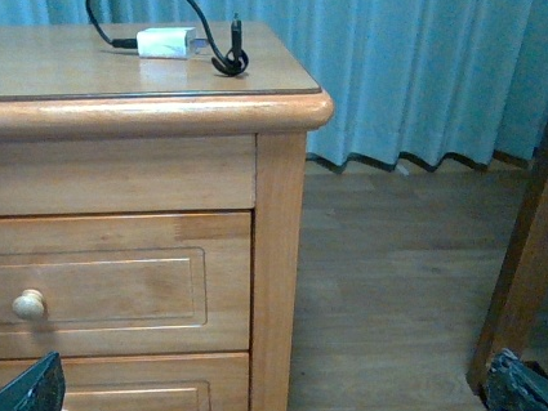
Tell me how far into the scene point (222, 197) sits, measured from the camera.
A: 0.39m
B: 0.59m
A
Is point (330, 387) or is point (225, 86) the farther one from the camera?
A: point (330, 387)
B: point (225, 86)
A
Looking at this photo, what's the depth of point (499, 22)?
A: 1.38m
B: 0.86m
A
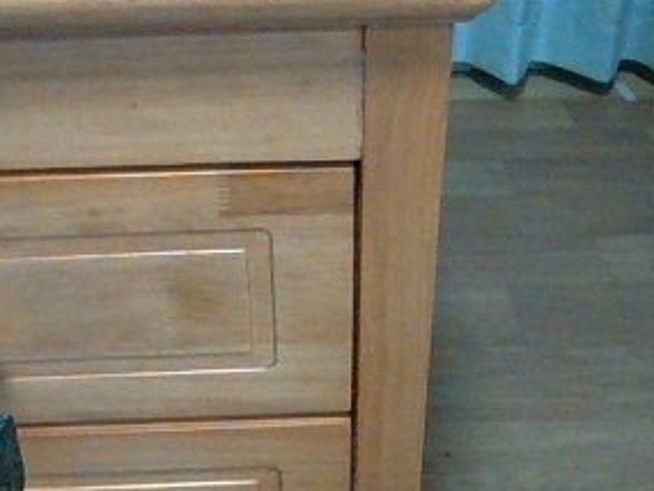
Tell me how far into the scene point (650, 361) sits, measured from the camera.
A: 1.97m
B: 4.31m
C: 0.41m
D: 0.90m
D
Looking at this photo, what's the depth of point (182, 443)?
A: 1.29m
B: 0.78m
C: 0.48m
C
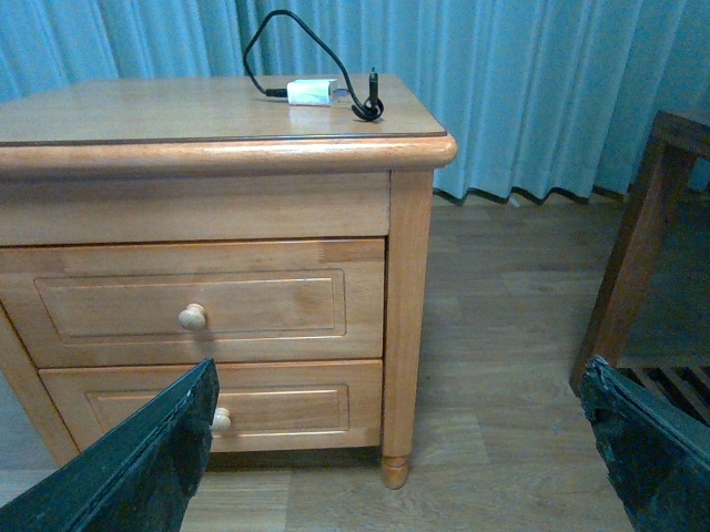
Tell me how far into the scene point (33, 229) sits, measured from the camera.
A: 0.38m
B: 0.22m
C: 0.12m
A
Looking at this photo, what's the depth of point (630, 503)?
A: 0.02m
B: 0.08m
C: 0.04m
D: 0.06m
B
